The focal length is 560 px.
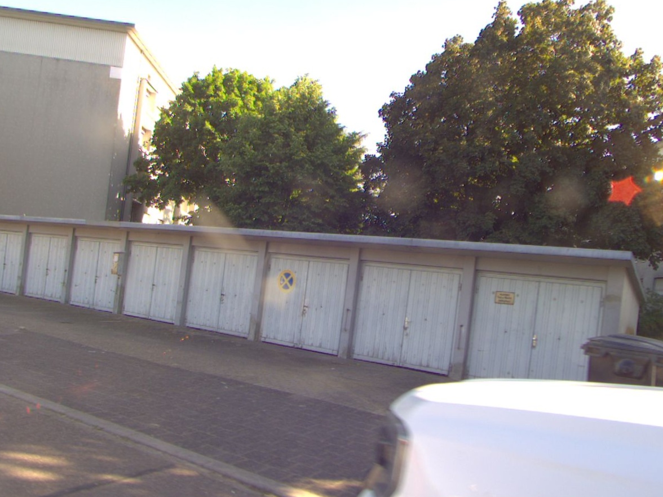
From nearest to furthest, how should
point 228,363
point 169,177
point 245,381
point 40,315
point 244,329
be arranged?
point 245,381 < point 228,363 < point 244,329 < point 40,315 < point 169,177

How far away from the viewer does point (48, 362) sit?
849cm

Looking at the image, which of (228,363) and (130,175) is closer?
(228,363)

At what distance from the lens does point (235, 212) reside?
27167mm

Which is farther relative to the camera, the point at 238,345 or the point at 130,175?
the point at 130,175

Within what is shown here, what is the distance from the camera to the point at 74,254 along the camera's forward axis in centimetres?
1935

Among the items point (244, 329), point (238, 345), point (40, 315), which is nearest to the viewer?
point (238, 345)

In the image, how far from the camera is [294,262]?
14.5 metres

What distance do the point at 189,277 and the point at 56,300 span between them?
652 cm

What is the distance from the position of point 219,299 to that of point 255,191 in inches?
493

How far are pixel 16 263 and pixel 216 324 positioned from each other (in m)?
10.5

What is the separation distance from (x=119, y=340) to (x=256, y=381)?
5.09 metres

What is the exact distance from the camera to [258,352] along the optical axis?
41.5 ft

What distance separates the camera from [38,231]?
20.6 m

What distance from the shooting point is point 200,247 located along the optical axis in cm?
1619

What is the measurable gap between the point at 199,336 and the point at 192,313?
1.76m

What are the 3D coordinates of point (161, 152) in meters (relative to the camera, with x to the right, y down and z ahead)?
(-11.04, -5.89, 36.60)

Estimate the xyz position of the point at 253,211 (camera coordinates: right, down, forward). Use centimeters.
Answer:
(-391, -171, 2754)

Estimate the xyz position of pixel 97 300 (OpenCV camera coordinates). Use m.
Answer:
(-7.80, 1.67, 18.48)

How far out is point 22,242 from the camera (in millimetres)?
20878

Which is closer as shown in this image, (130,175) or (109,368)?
(109,368)

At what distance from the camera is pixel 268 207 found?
1119 inches

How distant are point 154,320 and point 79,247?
15.0ft
